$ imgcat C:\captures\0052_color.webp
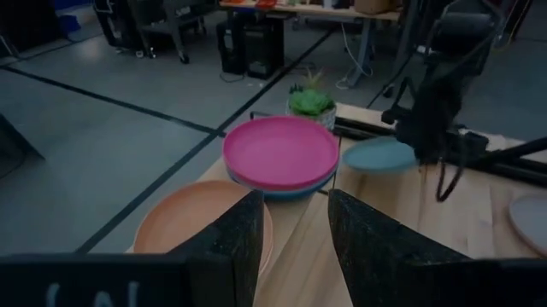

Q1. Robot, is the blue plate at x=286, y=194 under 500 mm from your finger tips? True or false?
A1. true

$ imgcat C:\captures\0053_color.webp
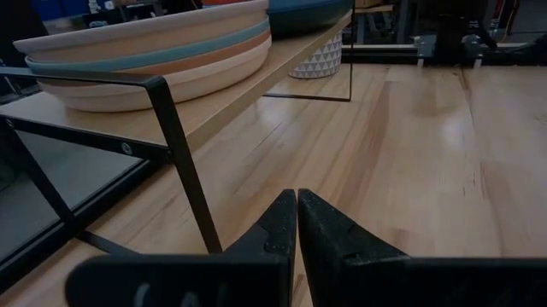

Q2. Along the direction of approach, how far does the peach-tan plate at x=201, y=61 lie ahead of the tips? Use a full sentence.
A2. In the pointing direction, the distance still to close between the jaws and the peach-tan plate at x=201, y=61 is 80 mm.

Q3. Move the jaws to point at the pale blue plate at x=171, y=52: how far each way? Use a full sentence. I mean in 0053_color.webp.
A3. For a straight-on approach to the pale blue plate at x=171, y=52, shift the end effector 70 mm left and 58 mm up.

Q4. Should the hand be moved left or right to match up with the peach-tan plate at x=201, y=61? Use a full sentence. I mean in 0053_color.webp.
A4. To line up with the peach-tan plate at x=201, y=61, the gripper must shift left.

